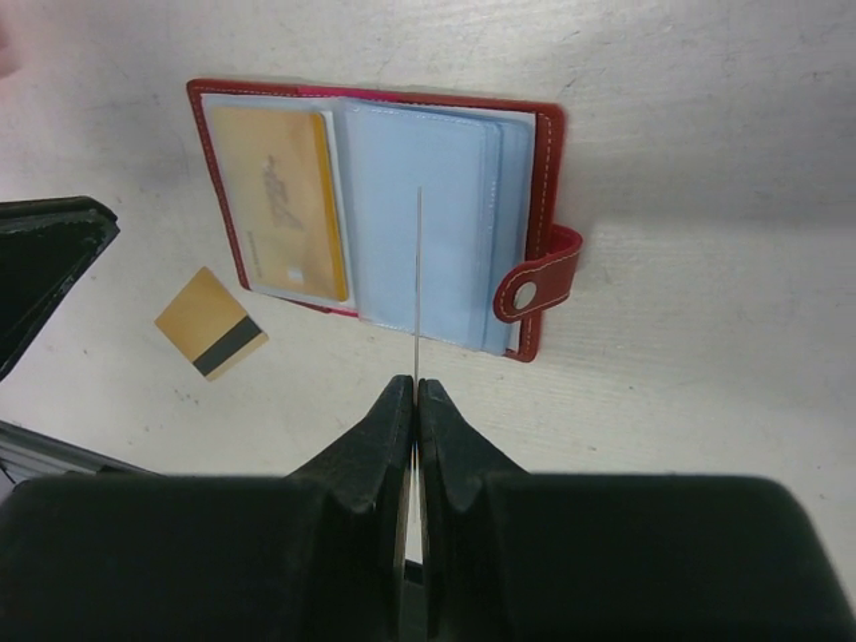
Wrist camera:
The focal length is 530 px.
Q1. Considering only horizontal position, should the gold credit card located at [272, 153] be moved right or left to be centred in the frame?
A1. right

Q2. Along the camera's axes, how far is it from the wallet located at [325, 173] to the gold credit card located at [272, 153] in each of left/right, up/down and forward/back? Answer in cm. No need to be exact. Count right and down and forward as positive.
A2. (-2, -1, 0)

